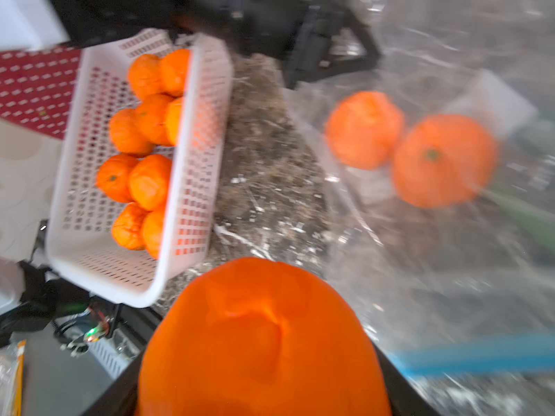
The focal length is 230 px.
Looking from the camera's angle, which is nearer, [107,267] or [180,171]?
[180,171]

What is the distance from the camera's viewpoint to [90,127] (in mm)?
356

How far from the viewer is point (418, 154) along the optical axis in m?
0.201

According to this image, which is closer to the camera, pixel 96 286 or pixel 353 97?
pixel 353 97

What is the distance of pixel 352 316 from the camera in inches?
2.86

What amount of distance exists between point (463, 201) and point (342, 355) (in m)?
0.216

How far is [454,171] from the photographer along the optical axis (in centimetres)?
19.5

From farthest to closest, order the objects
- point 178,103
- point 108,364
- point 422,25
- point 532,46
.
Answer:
point 108,364, point 178,103, point 422,25, point 532,46

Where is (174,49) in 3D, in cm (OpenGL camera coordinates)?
(-15.4, 22.1, -33.6)

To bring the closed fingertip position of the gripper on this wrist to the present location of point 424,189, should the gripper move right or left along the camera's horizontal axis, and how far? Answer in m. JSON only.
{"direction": "right", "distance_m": 0.128}

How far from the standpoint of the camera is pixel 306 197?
27.7 centimetres

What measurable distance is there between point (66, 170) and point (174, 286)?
23.7 cm

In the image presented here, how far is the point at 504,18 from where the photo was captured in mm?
223

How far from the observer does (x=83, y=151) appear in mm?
350

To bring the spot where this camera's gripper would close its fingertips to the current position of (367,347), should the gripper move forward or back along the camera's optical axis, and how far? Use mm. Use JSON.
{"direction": "back", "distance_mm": 29}

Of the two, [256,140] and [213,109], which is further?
[256,140]

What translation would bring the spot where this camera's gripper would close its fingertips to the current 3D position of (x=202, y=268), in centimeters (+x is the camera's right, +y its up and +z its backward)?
(-10.2, -3.1, -23.4)

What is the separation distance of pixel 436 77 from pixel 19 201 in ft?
2.750

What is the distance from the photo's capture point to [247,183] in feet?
1.029

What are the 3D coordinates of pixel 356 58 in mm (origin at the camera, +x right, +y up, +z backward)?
(80, 144, -245)

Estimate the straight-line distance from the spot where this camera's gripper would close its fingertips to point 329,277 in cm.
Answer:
17.2

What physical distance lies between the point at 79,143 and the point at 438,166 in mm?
472

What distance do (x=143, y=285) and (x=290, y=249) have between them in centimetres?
17.0

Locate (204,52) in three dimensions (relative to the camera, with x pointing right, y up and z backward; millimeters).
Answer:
(-81, 159, -249)

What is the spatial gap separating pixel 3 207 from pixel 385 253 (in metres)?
0.792

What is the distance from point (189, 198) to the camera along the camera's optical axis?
25.8 centimetres

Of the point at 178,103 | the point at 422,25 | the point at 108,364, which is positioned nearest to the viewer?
the point at 422,25
